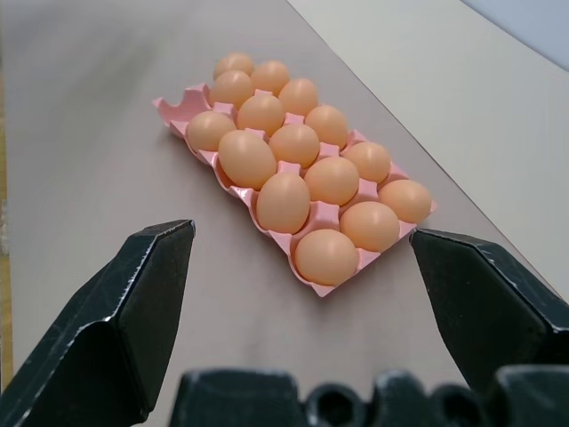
[request] The egg at (247, 160) less wide than 3 cm? Return JSON.
[reply] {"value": false}
[request] Estimate the distance between the camera and the egg at (247, 160). Use centimetres. Return JSON.
[reply] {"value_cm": 26.3}
